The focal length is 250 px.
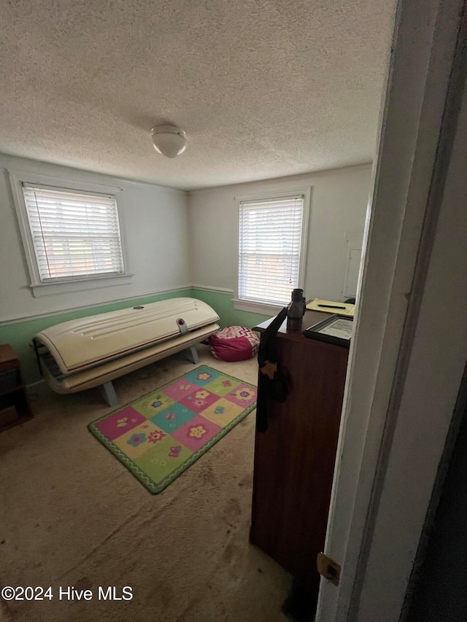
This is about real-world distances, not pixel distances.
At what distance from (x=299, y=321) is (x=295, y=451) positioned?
543mm

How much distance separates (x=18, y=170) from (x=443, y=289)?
3338 mm

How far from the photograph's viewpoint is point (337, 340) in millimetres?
888

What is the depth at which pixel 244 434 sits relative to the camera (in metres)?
2.06

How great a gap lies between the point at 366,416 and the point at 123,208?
3.55 meters

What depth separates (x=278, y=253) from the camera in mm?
3291

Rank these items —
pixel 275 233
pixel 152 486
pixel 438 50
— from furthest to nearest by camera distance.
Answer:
pixel 275 233 > pixel 152 486 > pixel 438 50

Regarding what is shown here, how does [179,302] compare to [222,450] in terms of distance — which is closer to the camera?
[222,450]

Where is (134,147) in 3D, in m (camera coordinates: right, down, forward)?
(-0.81, -1.34, 2.04)

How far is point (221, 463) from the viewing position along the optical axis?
1.80 meters

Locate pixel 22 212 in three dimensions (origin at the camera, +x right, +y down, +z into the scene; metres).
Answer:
(-2.05, -0.96, 2.42)

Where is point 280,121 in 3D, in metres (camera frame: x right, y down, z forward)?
(0.30, -1.22, 1.61)

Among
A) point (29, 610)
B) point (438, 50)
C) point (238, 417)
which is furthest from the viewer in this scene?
point (238, 417)

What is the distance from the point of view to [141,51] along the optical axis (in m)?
1.03

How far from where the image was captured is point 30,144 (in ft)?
6.57

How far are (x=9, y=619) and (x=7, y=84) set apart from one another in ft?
7.99

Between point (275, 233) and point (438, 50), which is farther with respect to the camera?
point (275, 233)

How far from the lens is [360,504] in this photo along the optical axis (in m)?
0.44

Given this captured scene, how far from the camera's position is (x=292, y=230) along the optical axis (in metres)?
3.12

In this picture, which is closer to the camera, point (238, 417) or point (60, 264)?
point (238, 417)

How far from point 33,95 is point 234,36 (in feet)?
3.67

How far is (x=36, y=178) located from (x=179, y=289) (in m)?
2.20

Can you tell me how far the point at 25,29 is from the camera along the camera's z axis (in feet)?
3.00
